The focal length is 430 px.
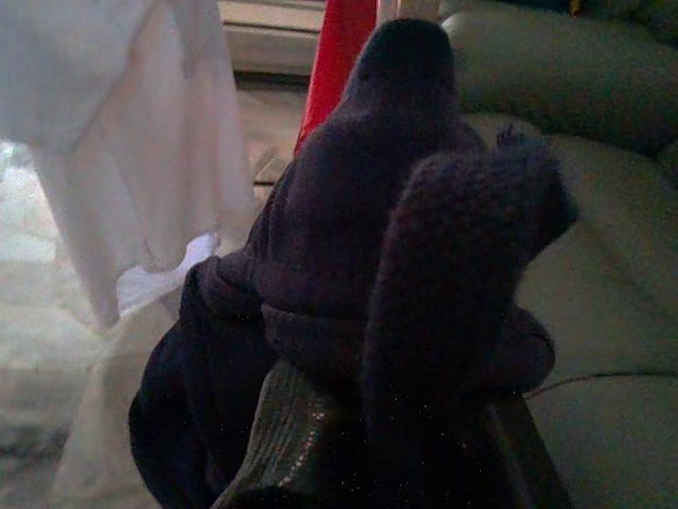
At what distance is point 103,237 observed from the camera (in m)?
0.75

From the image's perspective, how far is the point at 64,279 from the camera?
89.9 centimetres

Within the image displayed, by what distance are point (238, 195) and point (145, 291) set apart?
28.7 cm

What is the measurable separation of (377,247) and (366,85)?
0.03 m

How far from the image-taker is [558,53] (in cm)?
84.6

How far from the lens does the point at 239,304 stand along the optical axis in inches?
3.60

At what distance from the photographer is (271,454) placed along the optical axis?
5.5 cm

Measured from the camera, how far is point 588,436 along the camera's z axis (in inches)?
16.79

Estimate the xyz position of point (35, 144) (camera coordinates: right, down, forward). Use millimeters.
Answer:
(-405, -141, 559)

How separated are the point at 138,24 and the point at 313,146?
0.68 metres

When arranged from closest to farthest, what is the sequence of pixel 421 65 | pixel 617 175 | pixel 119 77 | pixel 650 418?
pixel 421 65, pixel 650 418, pixel 119 77, pixel 617 175

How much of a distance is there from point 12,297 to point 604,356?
1.04m

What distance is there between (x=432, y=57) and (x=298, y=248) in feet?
0.14

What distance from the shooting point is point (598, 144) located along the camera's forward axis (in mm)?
855

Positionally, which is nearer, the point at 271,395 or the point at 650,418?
the point at 271,395

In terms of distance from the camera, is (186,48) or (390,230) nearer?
(390,230)

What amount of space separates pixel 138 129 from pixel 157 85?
79 millimetres

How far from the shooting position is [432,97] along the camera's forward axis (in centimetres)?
7.2

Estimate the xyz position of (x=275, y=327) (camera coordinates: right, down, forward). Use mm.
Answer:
(-10, 11, 64)

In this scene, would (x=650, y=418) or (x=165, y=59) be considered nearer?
(x=650, y=418)

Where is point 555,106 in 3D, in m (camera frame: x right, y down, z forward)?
(0.443, -0.296, 0.865)

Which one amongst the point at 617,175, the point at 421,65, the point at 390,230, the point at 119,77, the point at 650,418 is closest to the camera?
the point at 390,230

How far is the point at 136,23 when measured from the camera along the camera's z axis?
23.66 inches
